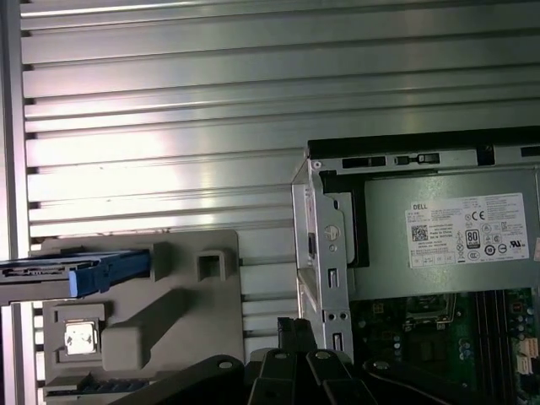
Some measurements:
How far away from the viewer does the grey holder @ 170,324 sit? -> 12.3 inches
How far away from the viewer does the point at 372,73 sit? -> 14.9 inches
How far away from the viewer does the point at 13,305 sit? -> 14.6 inches
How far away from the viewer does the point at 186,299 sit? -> 14.3 inches
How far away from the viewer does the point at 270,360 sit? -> 4.2 inches
